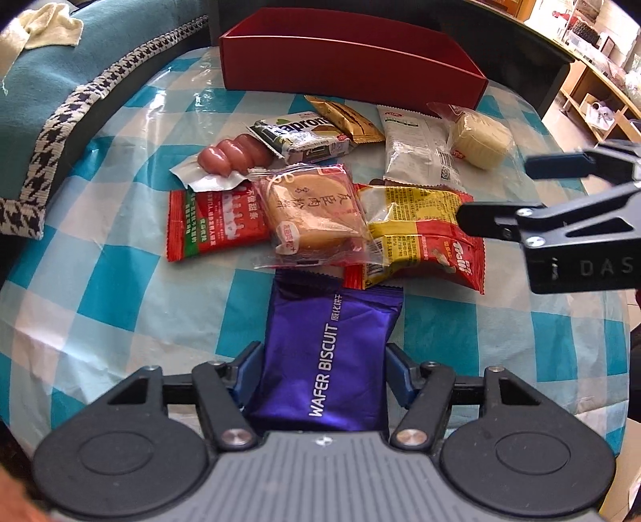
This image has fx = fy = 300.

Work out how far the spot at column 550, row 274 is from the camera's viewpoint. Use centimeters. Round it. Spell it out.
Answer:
eight centimetres
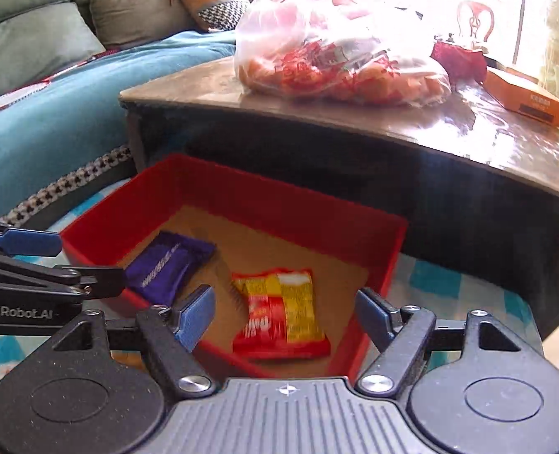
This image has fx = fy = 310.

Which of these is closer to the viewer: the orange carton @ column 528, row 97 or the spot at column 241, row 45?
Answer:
the spot at column 241, row 45
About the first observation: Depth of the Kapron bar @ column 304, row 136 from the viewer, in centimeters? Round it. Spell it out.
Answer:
twenty-one centimetres
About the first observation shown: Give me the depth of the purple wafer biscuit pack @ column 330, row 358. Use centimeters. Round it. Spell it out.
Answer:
fourteen centimetres
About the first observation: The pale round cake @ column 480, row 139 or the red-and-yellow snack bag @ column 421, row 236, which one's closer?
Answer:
the red-and-yellow snack bag
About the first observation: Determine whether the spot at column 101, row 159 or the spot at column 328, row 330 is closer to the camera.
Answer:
the spot at column 328, row 330
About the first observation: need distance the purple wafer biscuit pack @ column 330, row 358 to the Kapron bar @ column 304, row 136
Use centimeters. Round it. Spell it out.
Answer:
sixteen centimetres
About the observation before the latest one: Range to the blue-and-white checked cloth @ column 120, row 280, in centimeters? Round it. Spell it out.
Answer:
seventeen centimetres
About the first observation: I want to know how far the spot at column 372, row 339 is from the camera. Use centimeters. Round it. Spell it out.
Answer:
fifteen centimetres
